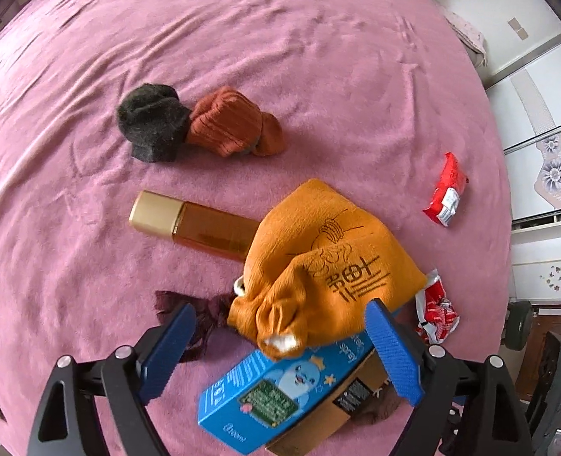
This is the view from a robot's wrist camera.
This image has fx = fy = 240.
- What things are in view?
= An orange cloth pouch, a blue box, a brown box, a bottle with a gold cap, bundled dark and rust-coloured fabric, and small red packets lie on a pink cloth.
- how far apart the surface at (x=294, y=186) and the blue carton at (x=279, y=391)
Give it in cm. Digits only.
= 15.7
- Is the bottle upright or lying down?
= The bottle is lying on its side.
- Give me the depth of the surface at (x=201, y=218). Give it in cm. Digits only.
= 15.4
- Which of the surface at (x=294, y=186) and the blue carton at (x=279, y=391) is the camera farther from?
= surface at (x=294, y=186)
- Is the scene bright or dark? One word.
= Bright
